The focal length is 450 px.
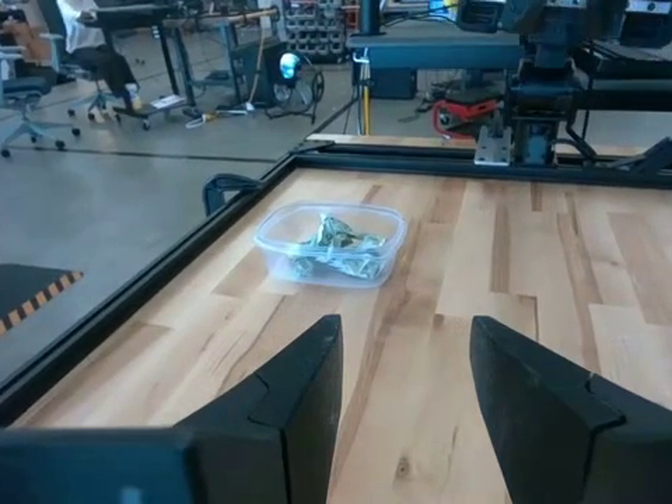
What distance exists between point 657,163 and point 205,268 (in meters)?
0.572

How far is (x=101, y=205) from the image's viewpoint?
2.802m

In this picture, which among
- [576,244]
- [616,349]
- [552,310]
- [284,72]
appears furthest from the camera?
[284,72]

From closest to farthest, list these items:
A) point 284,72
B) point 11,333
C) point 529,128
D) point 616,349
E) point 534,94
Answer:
point 616,349 → point 534,94 → point 529,128 → point 11,333 → point 284,72

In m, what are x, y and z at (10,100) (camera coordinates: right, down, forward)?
(-2.535, -1.186, 3.702)

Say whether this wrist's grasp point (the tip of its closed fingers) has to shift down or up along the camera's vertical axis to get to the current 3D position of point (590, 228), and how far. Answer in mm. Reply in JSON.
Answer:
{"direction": "up", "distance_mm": 46}

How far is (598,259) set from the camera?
44.3cm

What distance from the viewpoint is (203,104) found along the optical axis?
13.795 ft

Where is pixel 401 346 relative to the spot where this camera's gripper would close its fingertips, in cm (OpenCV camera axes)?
(3.5, 5.6, 25.5)

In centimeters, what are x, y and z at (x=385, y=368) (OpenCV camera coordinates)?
(3.8, 8.9, 34.4)

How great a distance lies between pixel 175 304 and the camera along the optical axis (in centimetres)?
44.2

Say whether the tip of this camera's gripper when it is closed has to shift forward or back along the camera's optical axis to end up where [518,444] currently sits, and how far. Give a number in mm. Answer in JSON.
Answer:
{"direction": "back", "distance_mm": 31}

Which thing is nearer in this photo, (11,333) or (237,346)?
(237,346)

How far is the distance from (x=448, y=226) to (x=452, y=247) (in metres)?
0.048

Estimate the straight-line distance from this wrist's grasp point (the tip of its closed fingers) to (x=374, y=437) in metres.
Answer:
0.211

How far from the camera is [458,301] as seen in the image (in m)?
0.407

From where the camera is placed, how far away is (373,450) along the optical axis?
285mm

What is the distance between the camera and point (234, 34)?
11.885 ft

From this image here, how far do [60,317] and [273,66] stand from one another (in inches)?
102.11

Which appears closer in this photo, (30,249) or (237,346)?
(237,346)

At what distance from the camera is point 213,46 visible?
401.1cm

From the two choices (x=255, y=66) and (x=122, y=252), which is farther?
(x=255, y=66)

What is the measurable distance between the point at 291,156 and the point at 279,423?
694 mm

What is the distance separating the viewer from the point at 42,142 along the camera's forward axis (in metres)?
3.971

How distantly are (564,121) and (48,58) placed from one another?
4407 mm

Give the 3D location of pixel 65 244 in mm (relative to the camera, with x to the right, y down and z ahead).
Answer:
(-1386, -39, 2412)

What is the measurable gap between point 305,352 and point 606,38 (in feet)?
1.420
